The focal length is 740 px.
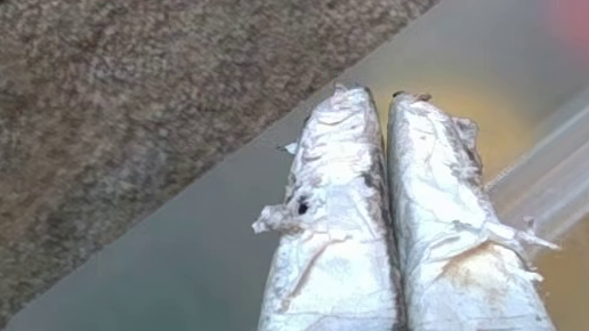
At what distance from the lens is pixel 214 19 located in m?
0.19

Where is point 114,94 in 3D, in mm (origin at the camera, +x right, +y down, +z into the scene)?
(-45, -18, 188)

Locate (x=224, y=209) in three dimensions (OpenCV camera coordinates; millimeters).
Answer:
(-19, 12, 205)

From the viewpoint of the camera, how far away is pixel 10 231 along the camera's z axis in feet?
0.64

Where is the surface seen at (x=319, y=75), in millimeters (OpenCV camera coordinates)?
(7, -25, 207)

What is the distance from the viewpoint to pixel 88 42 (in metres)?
0.18

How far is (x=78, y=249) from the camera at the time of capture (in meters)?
0.20

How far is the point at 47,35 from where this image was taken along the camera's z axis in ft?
0.58

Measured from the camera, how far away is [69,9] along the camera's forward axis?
0.576 feet

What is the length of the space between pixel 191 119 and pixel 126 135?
17mm

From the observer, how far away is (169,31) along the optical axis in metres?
0.19

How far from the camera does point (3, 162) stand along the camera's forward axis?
0.610ft

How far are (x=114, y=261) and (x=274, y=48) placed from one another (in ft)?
0.24

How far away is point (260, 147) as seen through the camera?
206mm
